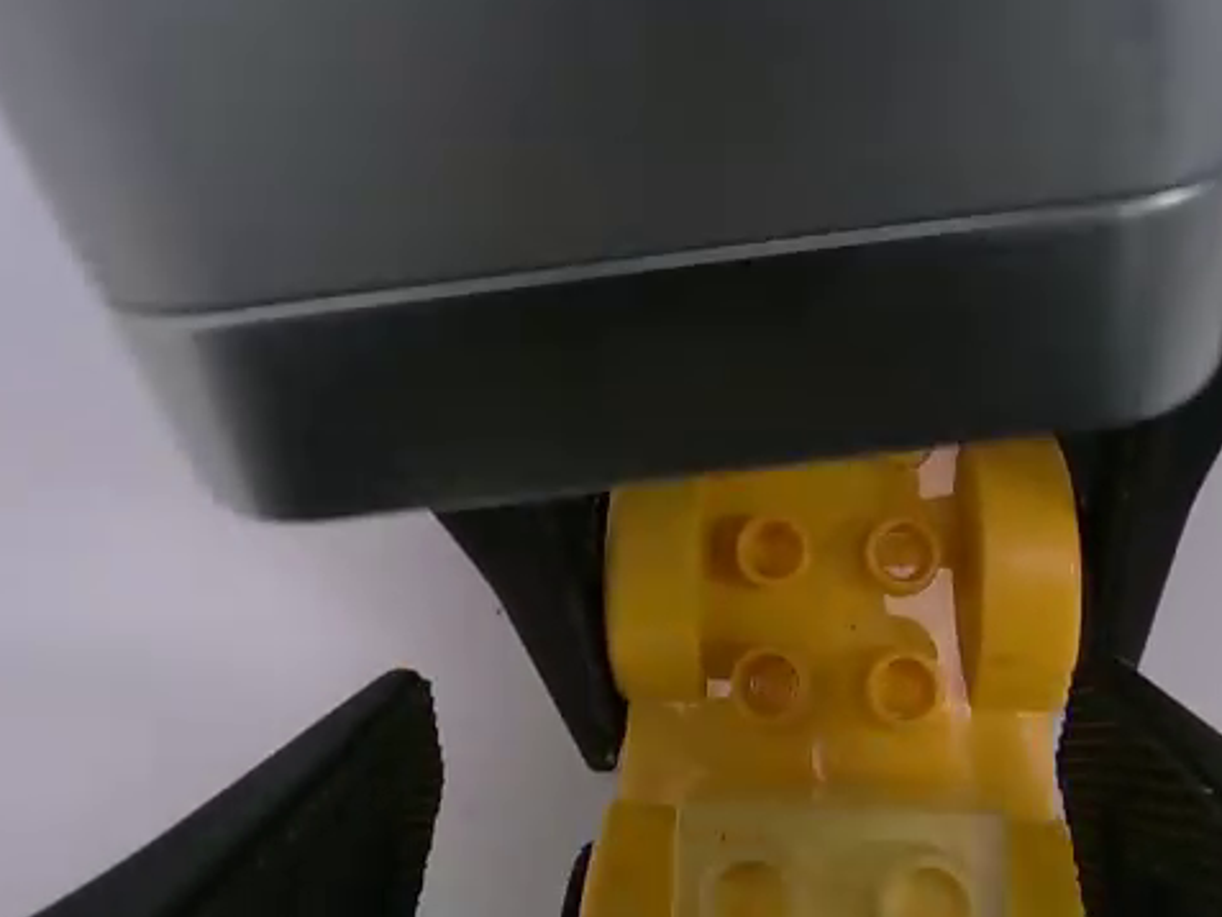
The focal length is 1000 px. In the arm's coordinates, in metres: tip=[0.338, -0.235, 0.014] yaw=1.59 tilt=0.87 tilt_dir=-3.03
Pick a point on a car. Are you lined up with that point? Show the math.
Car: at (831, 749)
Going straight down, the gripper lands at: (773, 733)
Gap right in the image ~ 0.006 m
Gap up in the image ~ -0.002 m
Image right, in the arm's axes = (cos(yaw), sin(yaw)) = (cos(1.59), sin(1.59)) = (-0.019, 1.000)
Image up, in the arm's axes = (-sin(yaw), cos(yaw)) = (-1.000, -0.019)
Move = gap right * image right + gap up * image up = 0.006 * (-0.019, 1.000) + (-0.002) * (-1.000, -0.019) = (0.002, 0.006) m
New position = tip + move = (0.338, -0.235) + (0.002, 0.006) = (0.340, -0.229) m
Length of the move = sqrt(0.002**2 + 0.006**2) = 0.006 m
Lined up (within 0.02 m)? 0.006 < 0.02, so yes
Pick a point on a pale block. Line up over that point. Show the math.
Pale block: at (841, 887)
Going straight down, the gripper lands at: (773, 733)
Gap right in the image ~ 0.007 m
Gap up in the image ~ -0.015 m
Image right, in the arm's axes = (cos(yaw), sin(yaw)) = (cos(1.59), sin(1.59)) = (-0.019, 1.000)
Image up, in the arm's axes = (-sin(yaw), cos(yaw)) = (-1.000, -0.019)
Move = gap right * image right + gap up * image up = 0.007 * (-0.019, 1.000) + (-0.015) * (-1.000, -0.019) = (0.015, 0.007) m
New position = tip + move = (0.338, -0.235) + (0.015, 0.007) = (0.353, -0.228) m
Length of the move = sqrt(0.015**2 + 0.007**2) = 0.017 m
Already lined up (within 0.02 m)? 0.017 < 0.02, so yes
